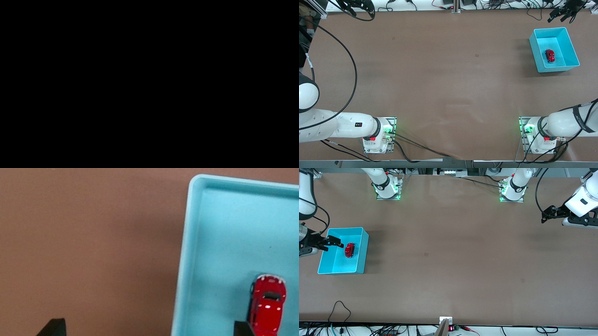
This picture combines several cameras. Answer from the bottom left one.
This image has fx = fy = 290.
Measured along the approach axis, the fingertips are short of the toy seen at (x=268, y=310) by 21 cm.
Compared with the jaws, the toy seen at (x=268, y=310) is off to the right.
